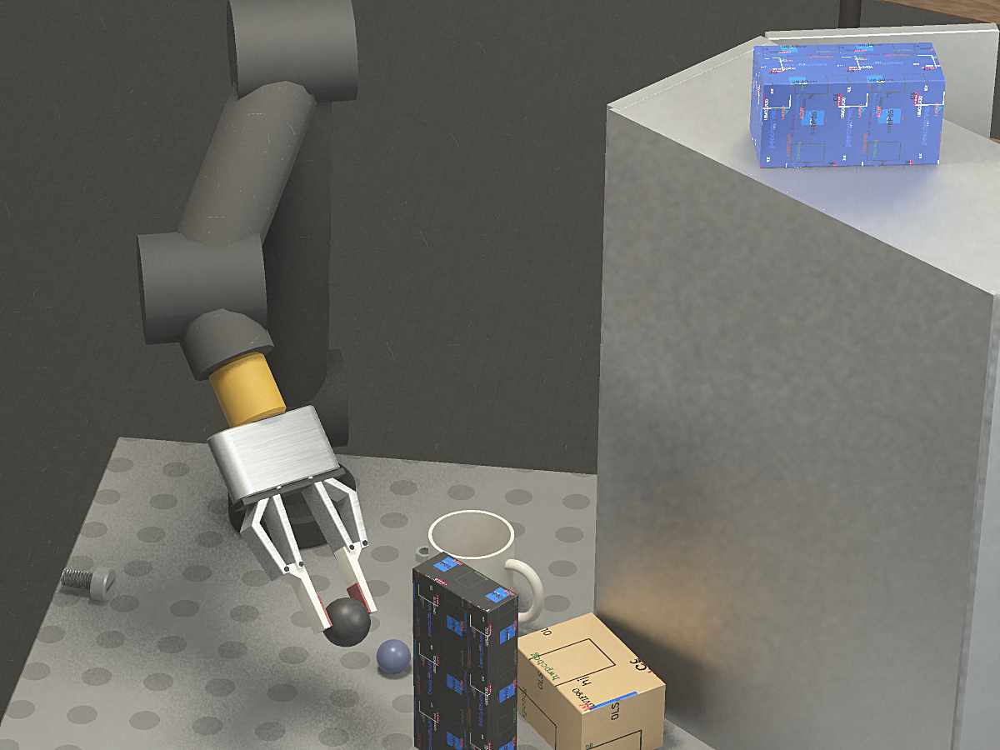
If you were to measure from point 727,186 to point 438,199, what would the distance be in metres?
2.648

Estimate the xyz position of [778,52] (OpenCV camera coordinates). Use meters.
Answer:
(0.213, -0.246, 2.646)

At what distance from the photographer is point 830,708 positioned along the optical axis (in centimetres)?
279.3

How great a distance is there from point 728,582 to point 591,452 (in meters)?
1.866

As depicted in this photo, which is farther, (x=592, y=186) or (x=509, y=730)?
(x=592, y=186)

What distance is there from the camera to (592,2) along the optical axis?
5864 millimetres

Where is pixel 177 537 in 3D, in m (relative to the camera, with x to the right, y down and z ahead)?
(-0.296, 0.149, 3.187)

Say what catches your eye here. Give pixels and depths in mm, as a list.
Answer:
- ball (347, 622): 2767 mm

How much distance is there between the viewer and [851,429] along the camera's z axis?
2650 mm

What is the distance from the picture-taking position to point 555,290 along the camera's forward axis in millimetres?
5055

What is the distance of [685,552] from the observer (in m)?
2.857

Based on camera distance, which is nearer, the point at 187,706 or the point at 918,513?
the point at 918,513

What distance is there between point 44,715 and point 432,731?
33.8 centimetres

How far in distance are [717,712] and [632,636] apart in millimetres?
104

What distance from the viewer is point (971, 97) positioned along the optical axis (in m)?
2.875

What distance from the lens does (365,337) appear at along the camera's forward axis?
4.941 m

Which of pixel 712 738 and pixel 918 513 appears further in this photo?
pixel 712 738

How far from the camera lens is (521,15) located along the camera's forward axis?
5.819m
